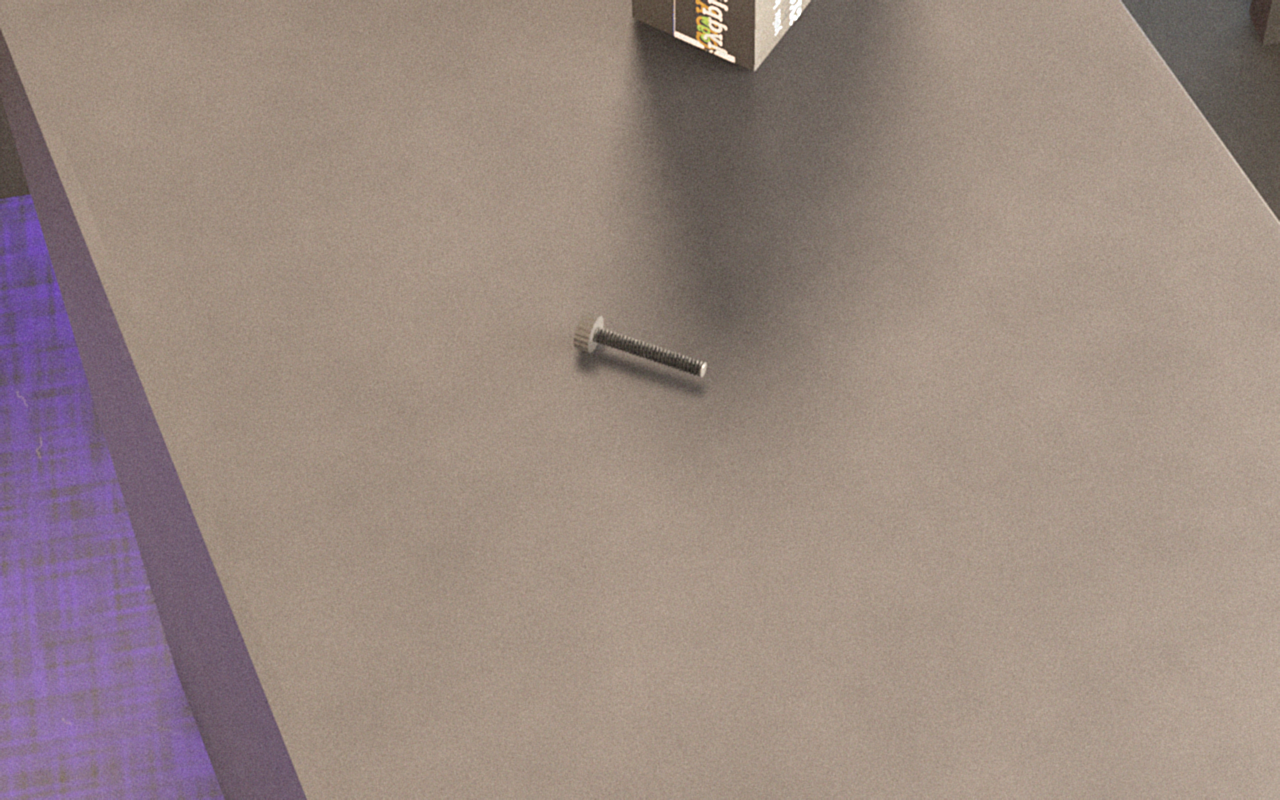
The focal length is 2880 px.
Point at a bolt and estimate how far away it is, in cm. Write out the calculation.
Pixel: (596, 335)
Edges: (576, 328), (704, 370)
Span in pixels = √((704 - 576)² + (370 - 328)²) = 135 px
Real span ≈ 3.3 cm
Depth = focal length · real span / span in pixels = 2880 · 3.3 / 135 = 70.4 cm
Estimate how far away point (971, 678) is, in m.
0.652
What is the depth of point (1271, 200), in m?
2.459
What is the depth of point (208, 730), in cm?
109.2
